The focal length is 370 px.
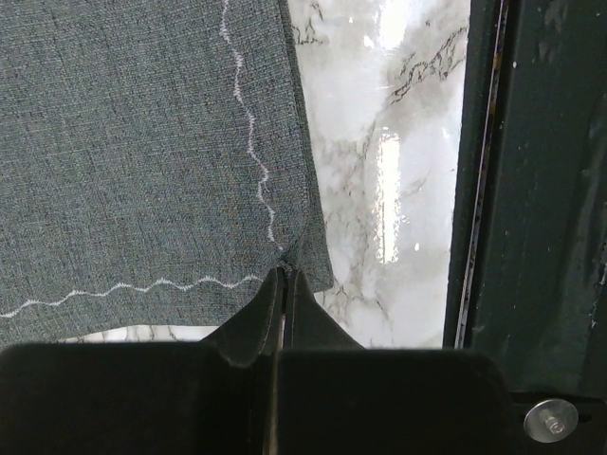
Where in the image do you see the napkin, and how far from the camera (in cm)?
[123,141], 16.5 cm

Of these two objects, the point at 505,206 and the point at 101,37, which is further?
the point at 505,206

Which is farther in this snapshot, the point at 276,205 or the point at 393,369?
the point at 276,205

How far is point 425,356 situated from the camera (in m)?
0.032

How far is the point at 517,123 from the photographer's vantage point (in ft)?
0.550

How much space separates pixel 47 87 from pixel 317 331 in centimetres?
16.0

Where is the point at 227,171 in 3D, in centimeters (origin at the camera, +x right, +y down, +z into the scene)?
(-3.6, -2.8, 16.9)

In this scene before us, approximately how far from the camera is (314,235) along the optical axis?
0.180 metres

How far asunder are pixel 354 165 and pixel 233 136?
5.6 cm

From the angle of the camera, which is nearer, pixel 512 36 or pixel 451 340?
pixel 512 36

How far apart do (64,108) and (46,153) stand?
0.022 metres

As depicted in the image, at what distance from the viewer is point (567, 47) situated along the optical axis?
0.520ft

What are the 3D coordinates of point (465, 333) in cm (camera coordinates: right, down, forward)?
(8.6, 5.5, 19.9)

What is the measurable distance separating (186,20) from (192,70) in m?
0.020

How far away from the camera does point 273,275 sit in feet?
0.444

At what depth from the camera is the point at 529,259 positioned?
0.185 metres

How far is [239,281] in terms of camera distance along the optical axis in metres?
0.183

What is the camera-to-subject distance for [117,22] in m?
0.152
